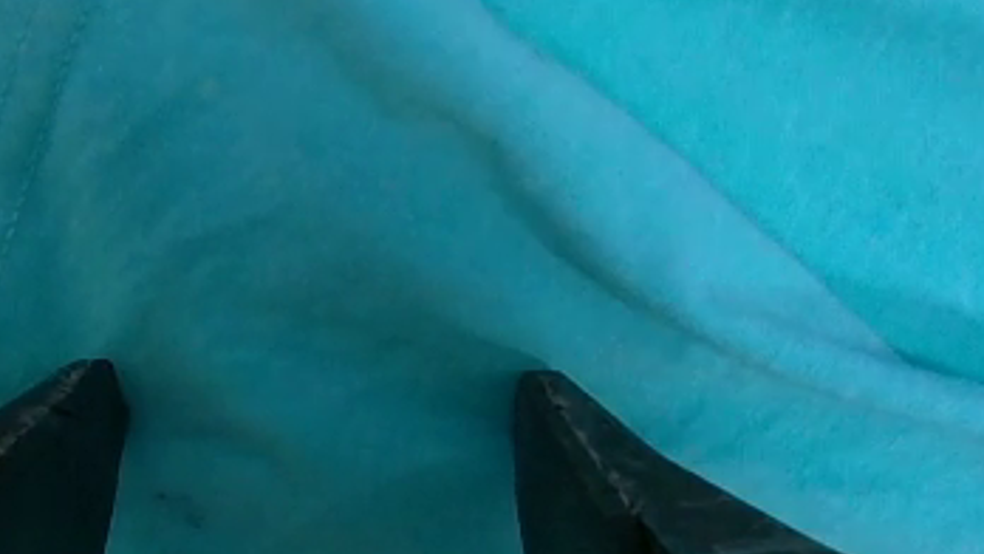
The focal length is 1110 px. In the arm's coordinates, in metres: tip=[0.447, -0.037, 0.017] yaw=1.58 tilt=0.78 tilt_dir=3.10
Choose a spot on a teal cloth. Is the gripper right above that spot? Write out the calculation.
Teal cloth: at (716, 1)
Going straight down, the gripper lands at: (311, 392)
Error right in the picture ~ 0.052 m
Error up in the picture ~ 0.052 m
Picture right, in the arm's axes = (cos(yaw), sin(yaw)) = (cos(1.58), sin(1.58)) = (-0.009, 1.000)
Picture up, in the arm's axes = (-sin(yaw), cos(yaw)) = (-1.000, -0.009)
Move = error right * picture right + error up * picture up = 0.052 * (-0.009, 1.000) + 0.052 * (-1.000, -0.009) = (-0.052, 0.052) m
Goal = tip + move = (0.447, -0.037) + (-0.052, 0.052) = (0.395, 0.015) m
Length of the move = sqrt((-0.052)**2 + 0.052**2) = 0.074 m
Lined up (within 0.02 m)? 0.074 >= 0.02, so no
